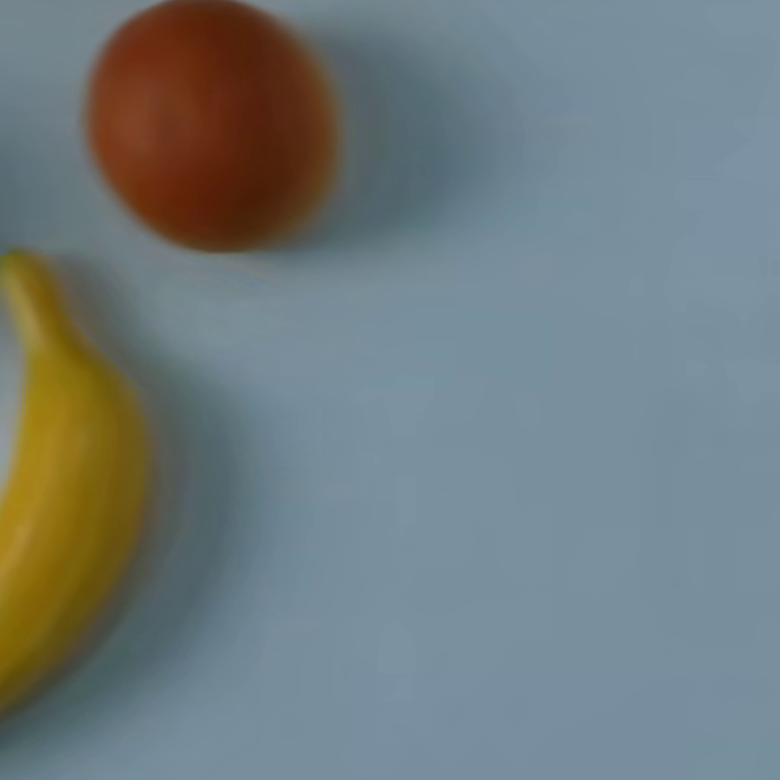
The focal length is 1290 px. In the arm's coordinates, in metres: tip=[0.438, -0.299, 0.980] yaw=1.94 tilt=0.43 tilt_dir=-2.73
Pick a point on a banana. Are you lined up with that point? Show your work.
Banana: at (22, 598)
Going straight down, the gripper lands at: (414, 491)
Offset right in the image ≈ -0.102 m
Offset up in the image ≈ -0.026 m
Image right, in the arm's axes = (cos(yaw), sin(yaw)) = (cos(1.94), sin(1.94)) = (-0.361, 0.933)
Image up, in the arm's axes = (-sin(yaw), cos(yaw)) = (-0.933, -0.361)
Move = offset right × image right + offset up × image up = -0.102 × (-0.361, 0.933) + (-0.026) × (-0.933, -0.361) = (0.061, -0.086) m
Target = tip + move = (0.438, -0.299) + (0.061, -0.086) = (0.499, -0.385) m
Length of the move = √(0.061² + (-0.086)²) = 0.105 m
Lined up (within 0.02 m)? 0.105 ≥ 0.02, so no
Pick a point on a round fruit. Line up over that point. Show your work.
Round fruit: at (210, 107)
Going straight down, the gripper lands at: (414, 491)
Offset right in the image ≈ -0.053 m
Offset up in the image ≈ 0.100 m
Image right, in the arm's axes = (cos(yaw), sin(yaw)) = (cos(1.94), sin(1.94)) = (-0.361, 0.933)
Image up, in the arm's axes = (-sin(yaw), cos(yaw)) = (-0.933, -0.361)
Move = offset right × image right + offset up × image up = -0.053 × (-0.361, 0.933) + 0.100 × (-0.933, -0.361) = (-0.074, -0.086) m
Target = tip + move = (0.438, -0.299) + (-0.074, -0.086) = (0.364, -0.385) m
Length of the move = √((-0.074)² + (-0.086)²) = 0.113 m
Lined up to begin with (within 0.02 m)? 0.113 ≥ 0.02, so no
